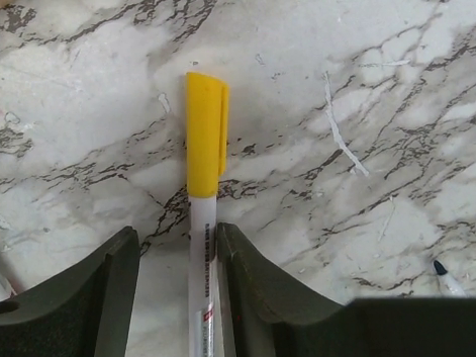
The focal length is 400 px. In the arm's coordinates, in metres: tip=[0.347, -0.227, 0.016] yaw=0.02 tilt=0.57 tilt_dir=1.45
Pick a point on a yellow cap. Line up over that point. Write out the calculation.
Yellow cap: pixel (207, 92)
Spot straight below the gripper: (177, 229)
Offset right in the image ≈ 0.010 m
Offset up in the image ≈ 0.053 m
Image right, in the arm's axes = (cos(yaw), sin(yaw)) = (cos(0.02), sin(0.02)) = (1.000, 0.020)
Image up, in the arm's axes = (-sin(yaw), cos(yaw)) = (-0.020, 1.000)
Move = offset right * image right + offset up * image up = 0.010 * (1.000, 0.020) + 0.053 * (-0.020, 1.000) = (0.009, 0.053) m
New position = tip + move = (0.347, -0.227) + (0.009, 0.053) = (0.356, -0.174) m
Distance to move = sqrt(0.009^2 + 0.053^2) = 0.054 m
Lined up already (within 0.02 m)? 0.054 >= 0.02, so no
